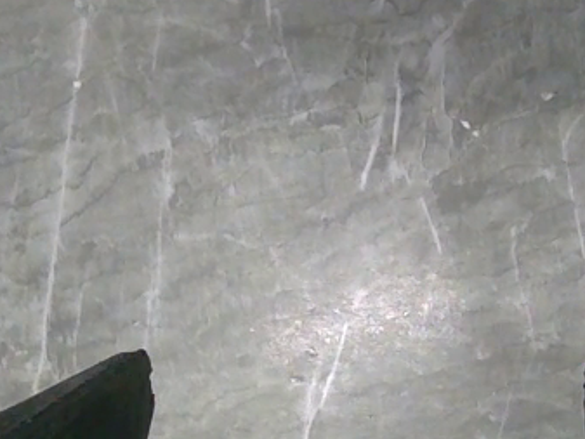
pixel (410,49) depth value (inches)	9.2
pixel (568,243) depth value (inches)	9.4
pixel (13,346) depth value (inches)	11.6
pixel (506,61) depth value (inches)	9.0
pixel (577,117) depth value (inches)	9.0
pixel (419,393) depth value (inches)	10.4
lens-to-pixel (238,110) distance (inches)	9.9
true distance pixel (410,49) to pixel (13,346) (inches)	7.2
